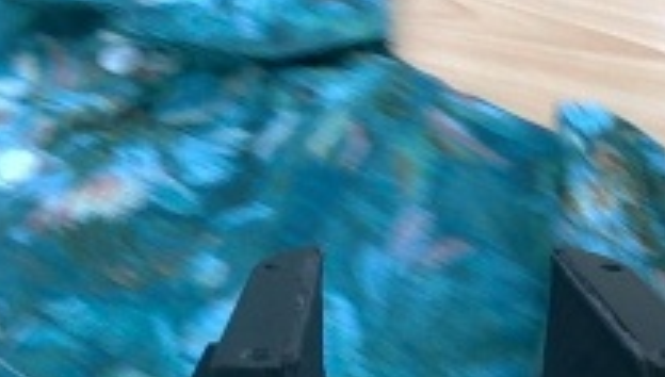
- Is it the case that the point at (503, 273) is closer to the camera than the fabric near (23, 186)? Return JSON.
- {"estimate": true}
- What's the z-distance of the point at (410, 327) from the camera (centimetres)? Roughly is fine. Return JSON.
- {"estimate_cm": 17}
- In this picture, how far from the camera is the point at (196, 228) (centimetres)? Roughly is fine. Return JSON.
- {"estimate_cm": 20}
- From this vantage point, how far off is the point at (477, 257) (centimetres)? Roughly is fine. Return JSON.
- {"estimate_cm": 18}
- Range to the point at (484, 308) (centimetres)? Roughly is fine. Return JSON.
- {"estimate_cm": 17}
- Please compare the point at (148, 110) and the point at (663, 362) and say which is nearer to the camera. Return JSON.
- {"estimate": "point at (663, 362)"}
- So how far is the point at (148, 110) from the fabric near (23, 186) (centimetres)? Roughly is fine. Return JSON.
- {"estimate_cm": 5}
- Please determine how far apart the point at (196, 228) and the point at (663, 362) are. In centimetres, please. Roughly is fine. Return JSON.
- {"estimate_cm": 15}
